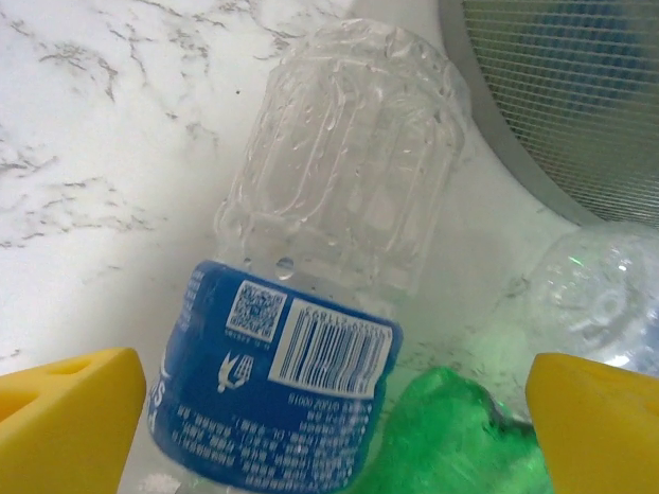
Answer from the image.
- Checking: how far is the green bottle at <449, 441> from my camera right now? No need to be exact.
- Roughly 12 cm.
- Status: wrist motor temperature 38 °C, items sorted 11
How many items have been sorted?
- 11 items.
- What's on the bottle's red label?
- The label is blue, with a barcode and QR code.
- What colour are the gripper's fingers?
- The gripper's fingers are yellow.
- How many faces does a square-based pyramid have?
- A square-based pyramid has five faces.
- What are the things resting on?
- A white, marble-patterned surface.
